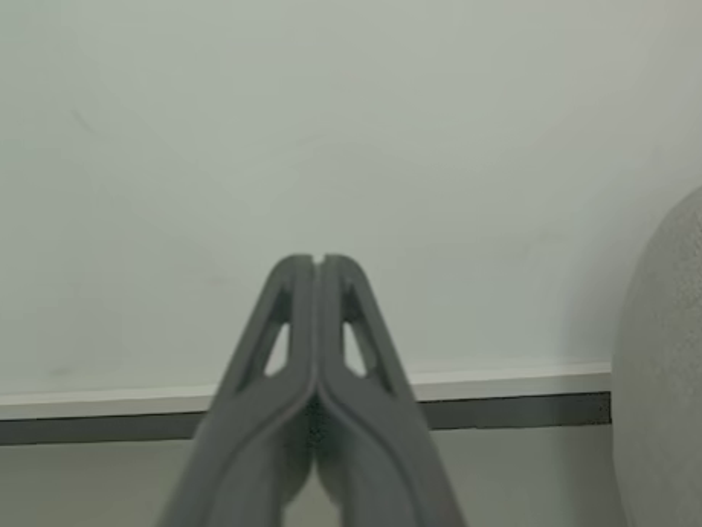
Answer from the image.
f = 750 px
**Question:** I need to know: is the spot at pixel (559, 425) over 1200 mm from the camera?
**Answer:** No

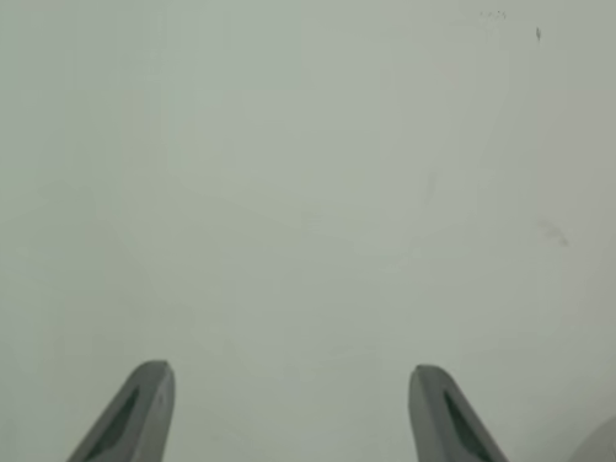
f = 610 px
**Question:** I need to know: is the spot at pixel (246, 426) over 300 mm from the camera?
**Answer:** Yes

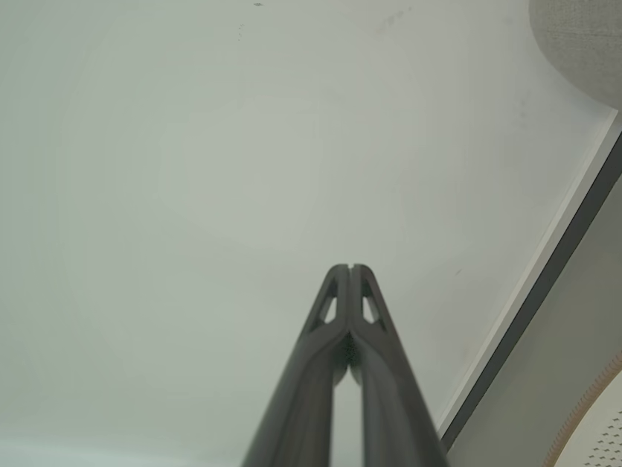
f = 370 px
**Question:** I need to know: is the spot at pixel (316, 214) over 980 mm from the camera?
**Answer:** No

